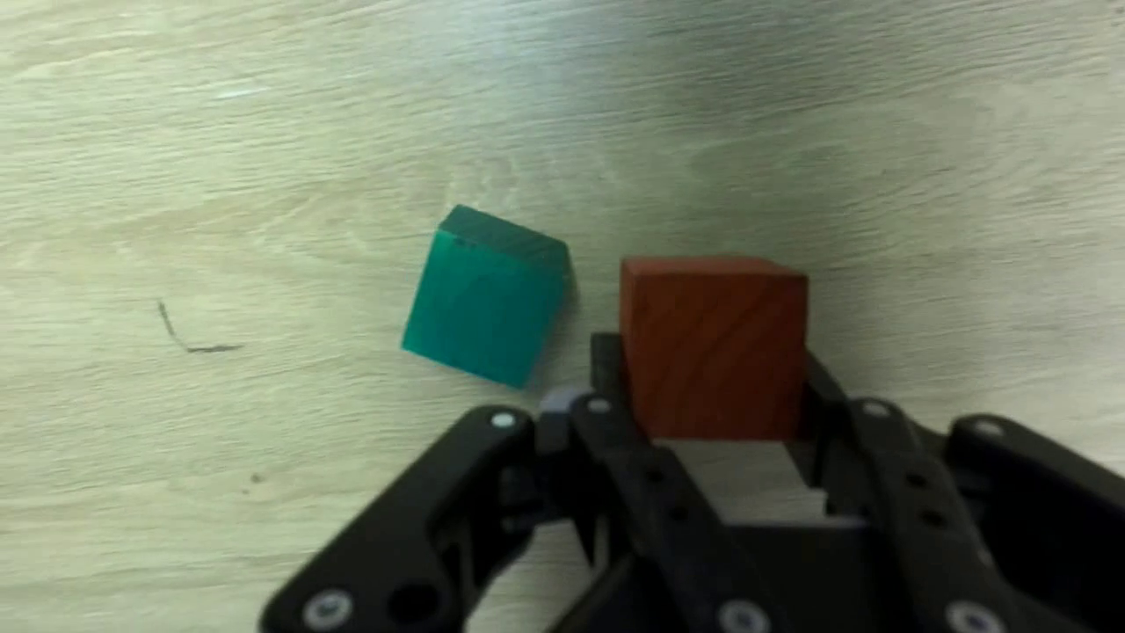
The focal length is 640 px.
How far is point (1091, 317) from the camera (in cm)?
28.9
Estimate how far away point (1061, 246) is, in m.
0.278
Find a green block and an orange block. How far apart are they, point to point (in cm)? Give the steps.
Green block: pixel (494, 287), depth ≈ 22.7 cm
Orange block: pixel (713, 309), depth ≈ 14.2 cm
Gap across the image ≈ 5.8 cm
Depth gap = 22.7 − 14.2 = 8.5 cm
Distance = √(gap across the image² + depth gap²) = √(5.8² + 8.5²) = 10.3 cm
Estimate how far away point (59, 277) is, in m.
0.280
